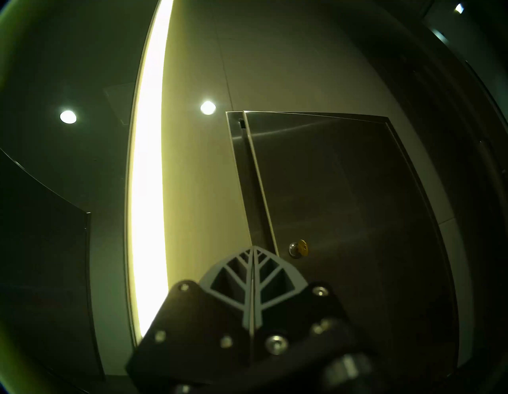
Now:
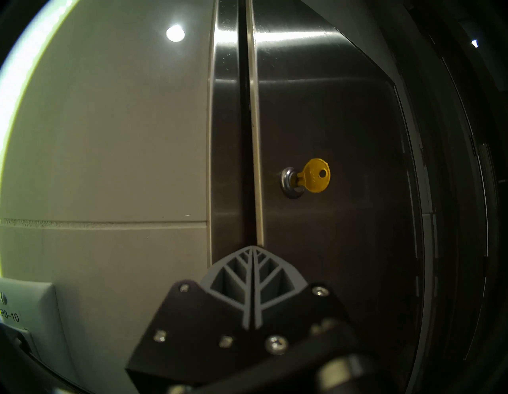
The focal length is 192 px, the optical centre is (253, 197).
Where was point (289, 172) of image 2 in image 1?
[291, 243]
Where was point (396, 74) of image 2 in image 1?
[391, 101]
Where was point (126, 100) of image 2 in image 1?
[212, 232]
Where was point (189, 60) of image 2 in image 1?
[231, 202]
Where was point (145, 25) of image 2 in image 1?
[206, 190]
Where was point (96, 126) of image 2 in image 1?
[204, 248]
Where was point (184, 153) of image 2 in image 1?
[240, 248]
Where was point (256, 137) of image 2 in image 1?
[271, 231]
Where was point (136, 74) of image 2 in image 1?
[212, 219]
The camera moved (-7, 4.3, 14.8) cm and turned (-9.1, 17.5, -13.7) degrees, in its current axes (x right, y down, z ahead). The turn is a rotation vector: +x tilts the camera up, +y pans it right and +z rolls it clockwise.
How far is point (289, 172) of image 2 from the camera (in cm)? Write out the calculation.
Same point in image 1: (291, 243)
Lens distortion: small
Corrected for the turn = (291, 243) rotated by (9.1, -17.5, 13.7) degrees = (224, 212)
Parallax in x = 224 - 289 = -65 px
Pixels from centre = 224 - 253 = -29 px
Depth = (focal length · move right - pixels from centre · move ahead) / parallax = (192 · (-7) - (-29) · 14.8) / (-65) = (-1344 - (-429.2)) / (-65) = -914.8 / (-65) = 14.1 cm
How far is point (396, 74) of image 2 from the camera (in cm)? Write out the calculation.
Same point in image 1: (391, 101)
Lens distortion: too large to triangulate
Depth ≈ 43.8 cm
